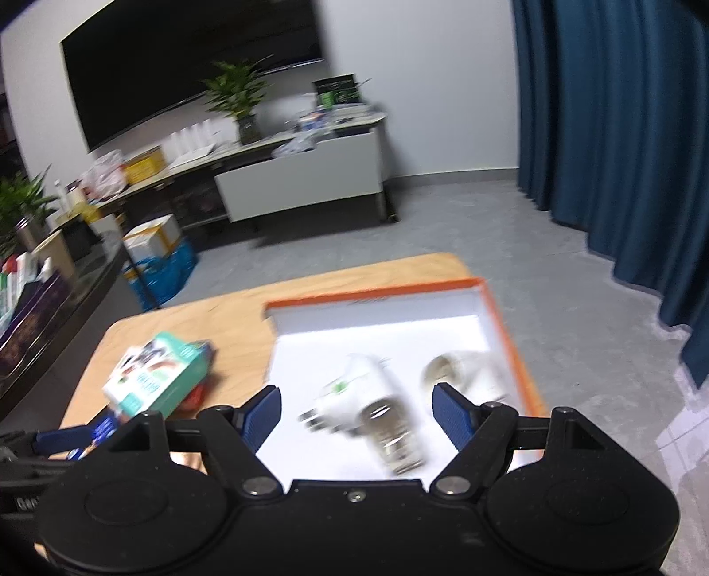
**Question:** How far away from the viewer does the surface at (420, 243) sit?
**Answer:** Roughly 121.8 centimeters.

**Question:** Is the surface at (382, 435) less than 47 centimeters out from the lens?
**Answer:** Yes.

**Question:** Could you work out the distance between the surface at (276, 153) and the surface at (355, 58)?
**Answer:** The distance is about 63.3 centimeters.

